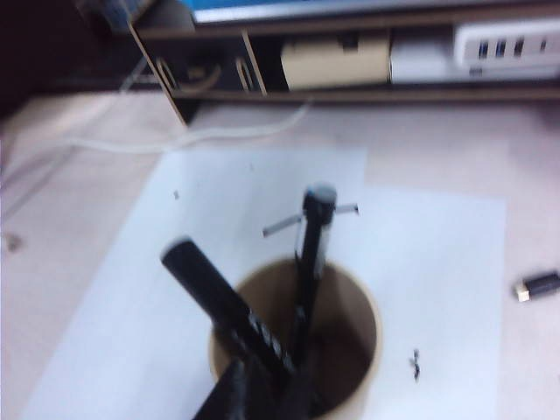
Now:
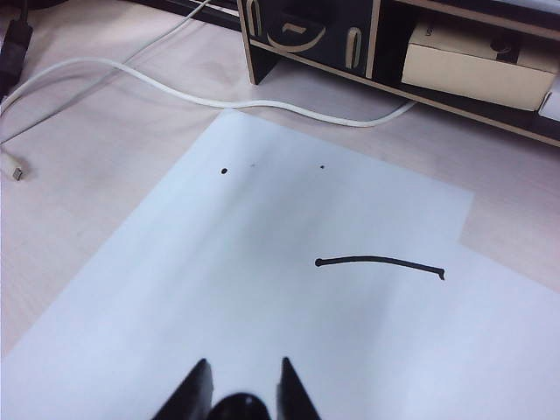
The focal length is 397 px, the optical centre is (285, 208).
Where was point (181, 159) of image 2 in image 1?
[140, 197]
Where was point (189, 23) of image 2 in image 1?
[125, 95]
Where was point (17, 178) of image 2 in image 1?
[12, 251]
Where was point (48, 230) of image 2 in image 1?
[46, 281]
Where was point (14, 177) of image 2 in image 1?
[10, 251]
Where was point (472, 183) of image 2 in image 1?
[365, 147]
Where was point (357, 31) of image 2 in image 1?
[241, 60]
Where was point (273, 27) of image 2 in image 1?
[181, 76]
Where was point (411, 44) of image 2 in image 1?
[284, 61]
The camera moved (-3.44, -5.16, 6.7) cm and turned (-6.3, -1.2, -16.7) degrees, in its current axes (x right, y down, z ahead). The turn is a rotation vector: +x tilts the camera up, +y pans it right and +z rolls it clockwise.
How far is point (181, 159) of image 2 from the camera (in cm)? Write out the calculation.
Match in image 1: (140, 197)
Lens distortion: small
Corrected for the turn = (140, 197) rotated by (6.3, 1.2, 16.7) degrees = (163, 113)
Shift in y = 113 - 159 = -46 px
Pixels from centre = 113 - 208 = -95 px
Depth = (focal length * move down - pixels from centre * move ahead) / shift = (397 * (-5.16) - (-95) * 6.7) / (-46) = (-2048.52 - (-636.5)) / (-46) = -1412.02 / (-46) = 30.7 cm
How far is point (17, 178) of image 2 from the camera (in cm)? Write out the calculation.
Match in image 1: (12, 251)
Lens distortion: small
Corrected for the turn = (12, 251) rotated by (6.3, 1.2, 16.7) degrees = (28, 129)
Shift in y = 129 - 178 = -49 px
Pixels from centre = 129 - 208 = -79 px
Depth = (focal length * move down - pixels from centre * move ahead) / shift = (397 * (-5.16) - (-79) * 6.7) / (-49) = (-2048.52 - (-529.3)) / (-49) = -1519.22 / (-49) = 31.0 cm
